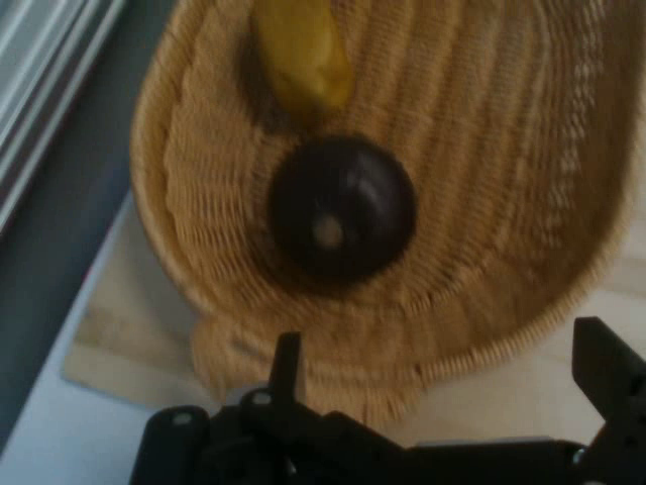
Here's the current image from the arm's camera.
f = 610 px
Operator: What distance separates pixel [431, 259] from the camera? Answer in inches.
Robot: Estimated at 13.4in.
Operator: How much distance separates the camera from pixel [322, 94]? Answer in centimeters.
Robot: It's about 35.9cm away.
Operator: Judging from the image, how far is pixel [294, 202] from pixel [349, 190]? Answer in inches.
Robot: Best guess: 1.2in.
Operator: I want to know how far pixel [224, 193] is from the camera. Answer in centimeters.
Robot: Looks like 37.0cm.
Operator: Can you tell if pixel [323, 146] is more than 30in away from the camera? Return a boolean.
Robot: false
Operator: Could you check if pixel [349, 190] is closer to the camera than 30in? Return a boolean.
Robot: true
